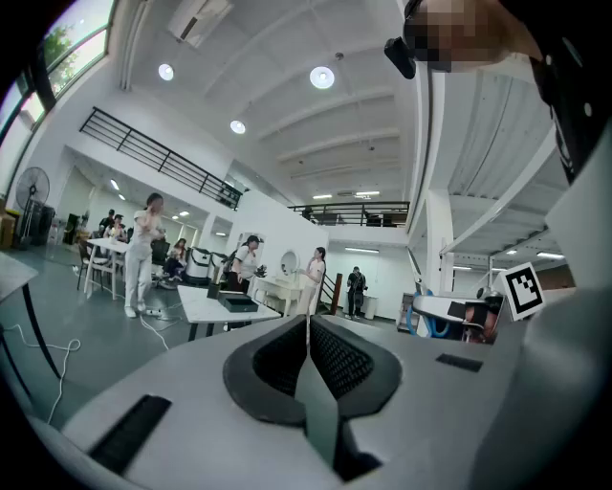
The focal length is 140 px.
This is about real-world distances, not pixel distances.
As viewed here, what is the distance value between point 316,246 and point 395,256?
3.27m

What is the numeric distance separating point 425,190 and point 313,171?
19.888 ft

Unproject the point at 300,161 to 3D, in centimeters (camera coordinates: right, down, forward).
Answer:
(-24.9, -361.8, 582.5)

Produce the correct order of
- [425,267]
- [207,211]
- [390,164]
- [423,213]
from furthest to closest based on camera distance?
[390,164], [207,211], [425,267], [423,213]

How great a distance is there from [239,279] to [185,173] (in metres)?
4.27

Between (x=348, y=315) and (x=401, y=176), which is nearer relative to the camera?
(x=348, y=315)

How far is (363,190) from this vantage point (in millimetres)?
7369

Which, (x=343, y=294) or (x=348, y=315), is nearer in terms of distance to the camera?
(x=348, y=315)

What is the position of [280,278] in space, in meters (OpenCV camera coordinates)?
(-0.591, 0.813, 3.231)

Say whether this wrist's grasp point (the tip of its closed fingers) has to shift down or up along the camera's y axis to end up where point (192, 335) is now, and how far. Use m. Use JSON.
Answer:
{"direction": "down", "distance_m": 0.773}

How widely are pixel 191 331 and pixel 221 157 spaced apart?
18.901ft

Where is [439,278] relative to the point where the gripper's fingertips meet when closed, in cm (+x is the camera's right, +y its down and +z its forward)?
(144.4, 32.3, 111.5)

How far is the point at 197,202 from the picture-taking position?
3987 millimetres

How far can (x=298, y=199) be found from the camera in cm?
859.4

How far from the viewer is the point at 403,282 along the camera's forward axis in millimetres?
4260

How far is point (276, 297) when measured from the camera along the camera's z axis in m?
3.04

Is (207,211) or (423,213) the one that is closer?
(423,213)

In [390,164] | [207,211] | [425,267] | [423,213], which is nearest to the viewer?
[423,213]

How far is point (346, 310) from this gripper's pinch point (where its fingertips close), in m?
5.08

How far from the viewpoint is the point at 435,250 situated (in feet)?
4.33

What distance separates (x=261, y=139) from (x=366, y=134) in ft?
14.49

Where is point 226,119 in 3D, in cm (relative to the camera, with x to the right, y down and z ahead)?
(-308.0, -478.8, 408.1)

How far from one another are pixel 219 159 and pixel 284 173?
3571 millimetres

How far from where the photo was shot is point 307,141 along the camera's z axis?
5352 mm

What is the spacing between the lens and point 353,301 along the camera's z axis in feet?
13.25

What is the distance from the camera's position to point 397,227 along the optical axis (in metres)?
4.09

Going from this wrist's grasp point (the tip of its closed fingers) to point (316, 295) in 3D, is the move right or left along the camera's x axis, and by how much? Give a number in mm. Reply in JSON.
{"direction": "right", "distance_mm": 189}
